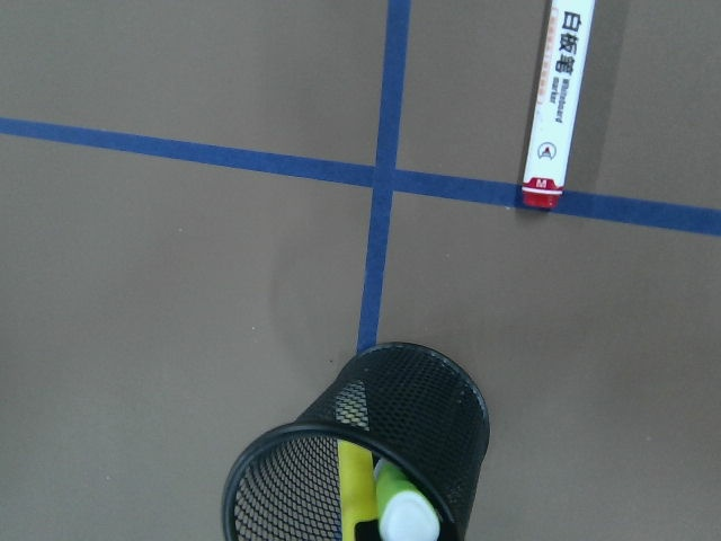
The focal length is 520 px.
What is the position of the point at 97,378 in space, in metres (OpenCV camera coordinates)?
(-0.176, 0.073, 0.347)

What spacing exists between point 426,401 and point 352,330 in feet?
0.222

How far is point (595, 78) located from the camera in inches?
7.99

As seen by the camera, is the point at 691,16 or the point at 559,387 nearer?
the point at 691,16

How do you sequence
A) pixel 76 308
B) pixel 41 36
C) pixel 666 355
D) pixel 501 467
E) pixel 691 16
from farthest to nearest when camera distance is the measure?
1. pixel 76 308
2. pixel 41 36
3. pixel 501 467
4. pixel 666 355
5. pixel 691 16

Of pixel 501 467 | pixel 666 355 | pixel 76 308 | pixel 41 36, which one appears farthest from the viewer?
pixel 76 308

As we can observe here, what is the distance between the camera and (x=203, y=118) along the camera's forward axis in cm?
27.2

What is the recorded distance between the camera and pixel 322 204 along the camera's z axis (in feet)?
0.846

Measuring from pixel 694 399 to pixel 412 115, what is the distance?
169mm

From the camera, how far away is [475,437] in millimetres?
224

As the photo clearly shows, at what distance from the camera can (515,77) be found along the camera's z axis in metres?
0.214

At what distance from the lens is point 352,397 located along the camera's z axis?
0.686ft

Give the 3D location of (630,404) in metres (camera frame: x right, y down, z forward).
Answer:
(0.117, 0.059, 0.225)

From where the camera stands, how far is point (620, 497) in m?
0.236

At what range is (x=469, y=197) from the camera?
9.10 inches

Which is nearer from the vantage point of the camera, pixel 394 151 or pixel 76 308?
pixel 394 151

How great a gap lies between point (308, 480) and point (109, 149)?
214 mm

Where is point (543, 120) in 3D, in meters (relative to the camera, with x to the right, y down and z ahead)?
(0.071, -0.058, 0.201)

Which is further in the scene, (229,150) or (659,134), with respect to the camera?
(229,150)

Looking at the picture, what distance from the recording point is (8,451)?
40.6 cm

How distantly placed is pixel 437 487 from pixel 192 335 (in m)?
0.186

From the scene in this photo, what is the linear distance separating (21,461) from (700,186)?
18.83 inches

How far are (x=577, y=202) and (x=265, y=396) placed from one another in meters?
0.194
